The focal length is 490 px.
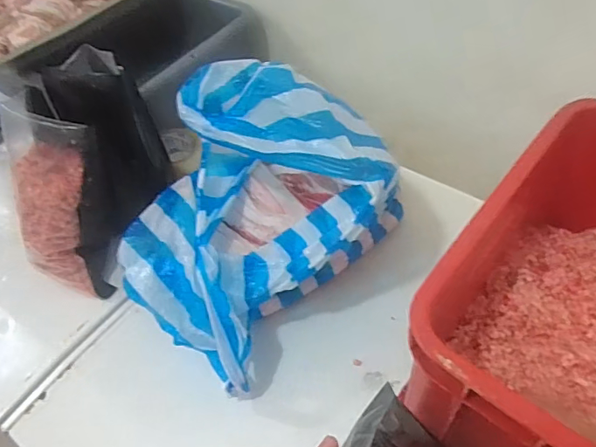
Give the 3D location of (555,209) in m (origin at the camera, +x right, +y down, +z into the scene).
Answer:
(0.307, -0.017, 0.587)

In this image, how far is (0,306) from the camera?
2.300ft

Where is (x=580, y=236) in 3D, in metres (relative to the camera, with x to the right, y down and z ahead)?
(0.335, 0.015, 0.585)

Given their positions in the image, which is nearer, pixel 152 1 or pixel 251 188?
pixel 251 188

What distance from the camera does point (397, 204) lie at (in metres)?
0.720

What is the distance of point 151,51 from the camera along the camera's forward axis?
96.3cm

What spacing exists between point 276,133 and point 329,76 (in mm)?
483

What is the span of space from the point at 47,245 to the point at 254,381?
0.324m

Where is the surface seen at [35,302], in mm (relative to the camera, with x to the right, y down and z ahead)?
(-371, 112, 696)

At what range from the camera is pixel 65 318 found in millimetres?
670

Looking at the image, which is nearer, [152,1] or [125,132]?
[125,132]

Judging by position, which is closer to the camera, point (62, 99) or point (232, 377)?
point (232, 377)

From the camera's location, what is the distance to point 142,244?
1.947ft

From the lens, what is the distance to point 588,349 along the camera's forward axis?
514 millimetres

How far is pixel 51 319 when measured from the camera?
0.674 metres

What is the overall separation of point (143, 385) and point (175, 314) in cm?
13.4

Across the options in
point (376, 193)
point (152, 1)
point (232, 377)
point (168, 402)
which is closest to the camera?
point (376, 193)

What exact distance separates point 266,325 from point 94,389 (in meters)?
0.229

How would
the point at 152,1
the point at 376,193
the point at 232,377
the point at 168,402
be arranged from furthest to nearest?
1. the point at 152,1
2. the point at 168,402
3. the point at 232,377
4. the point at 376,193

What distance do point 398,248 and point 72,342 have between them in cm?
46.0

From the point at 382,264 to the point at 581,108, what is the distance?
30.5 centimetres

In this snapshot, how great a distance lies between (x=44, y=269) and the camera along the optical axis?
2.192ft

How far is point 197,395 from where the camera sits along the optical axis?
597 millimetres
